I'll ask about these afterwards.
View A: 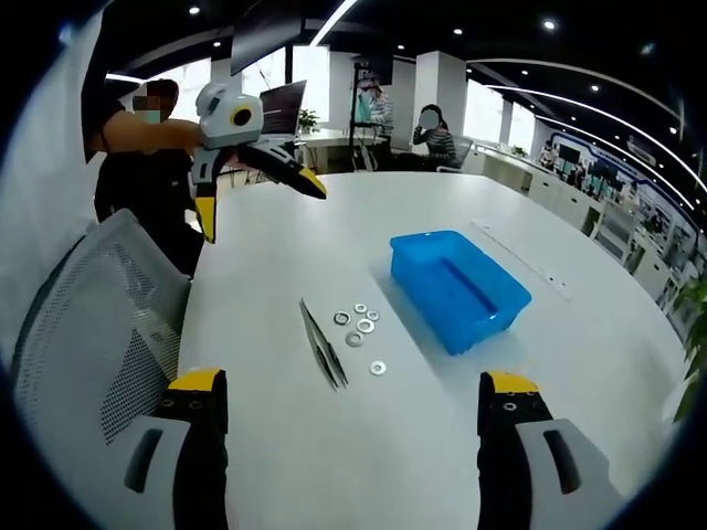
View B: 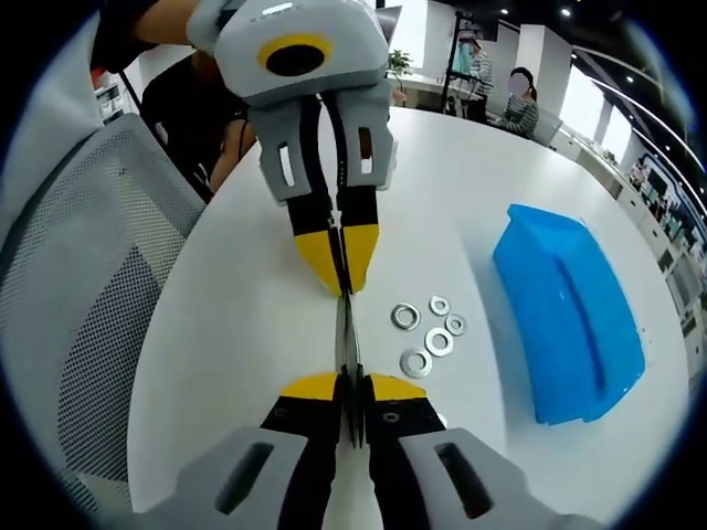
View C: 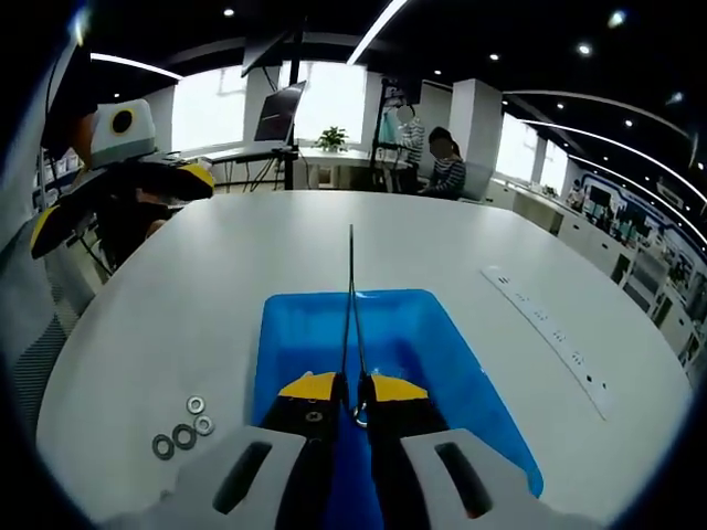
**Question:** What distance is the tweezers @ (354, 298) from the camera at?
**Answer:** 0.162 m

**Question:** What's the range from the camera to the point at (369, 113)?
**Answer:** 3.570 m

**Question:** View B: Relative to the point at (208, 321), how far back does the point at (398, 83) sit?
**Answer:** 1.377 m

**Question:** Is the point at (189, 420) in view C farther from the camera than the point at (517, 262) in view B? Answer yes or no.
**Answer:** no

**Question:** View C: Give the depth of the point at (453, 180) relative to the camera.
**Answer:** 1.765 m

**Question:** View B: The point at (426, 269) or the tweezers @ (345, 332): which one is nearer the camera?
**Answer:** the tweezers @ (345, 332)

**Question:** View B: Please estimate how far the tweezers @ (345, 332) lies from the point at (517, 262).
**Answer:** 0.139 m

